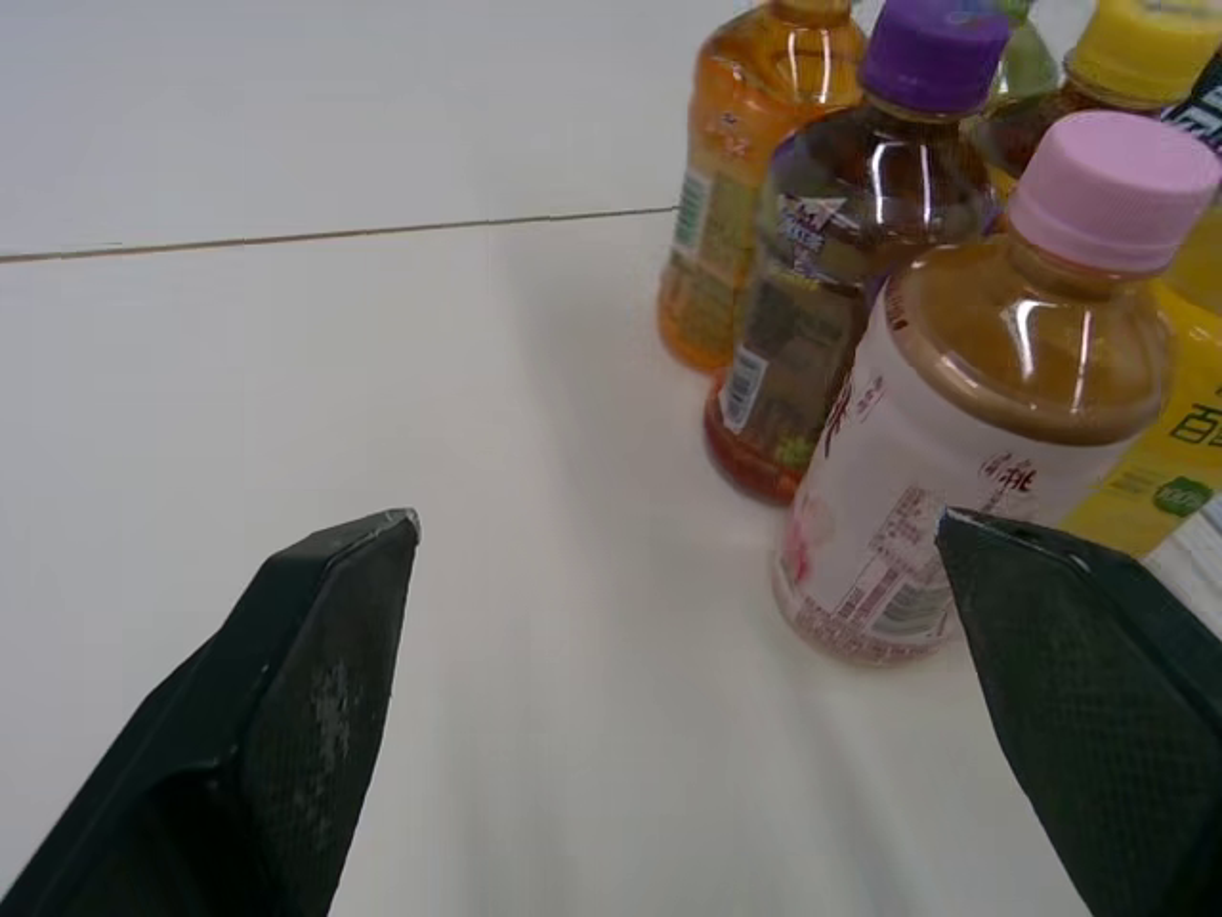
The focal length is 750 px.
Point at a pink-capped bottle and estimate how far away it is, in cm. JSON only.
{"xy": [974, 419], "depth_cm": 14.7}
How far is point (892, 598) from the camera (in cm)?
19.4
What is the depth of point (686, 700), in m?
0.223
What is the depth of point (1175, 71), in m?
0.167
